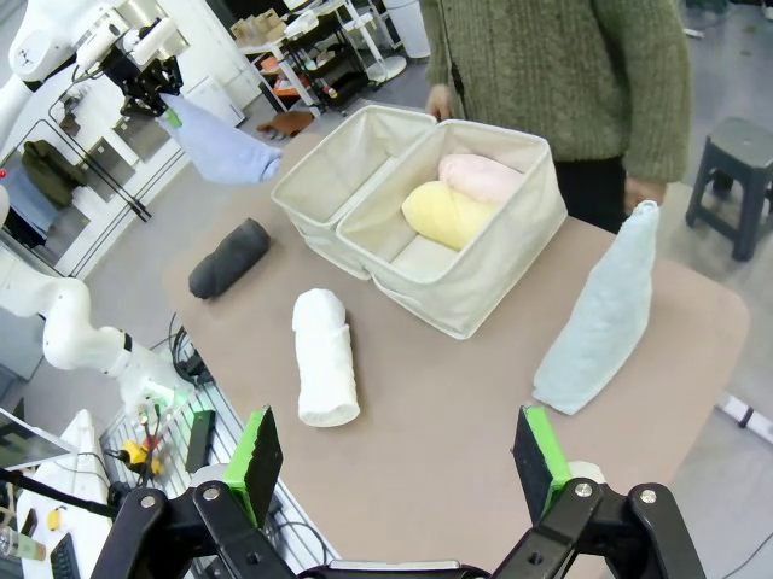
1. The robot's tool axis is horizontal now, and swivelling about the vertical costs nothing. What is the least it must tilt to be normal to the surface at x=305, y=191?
2°
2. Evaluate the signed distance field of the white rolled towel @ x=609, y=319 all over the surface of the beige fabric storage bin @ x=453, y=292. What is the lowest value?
0.118 meters
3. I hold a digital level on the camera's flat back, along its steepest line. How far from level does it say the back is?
43°
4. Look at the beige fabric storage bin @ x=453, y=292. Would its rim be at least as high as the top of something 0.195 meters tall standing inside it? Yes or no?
No
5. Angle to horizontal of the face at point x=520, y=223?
87°
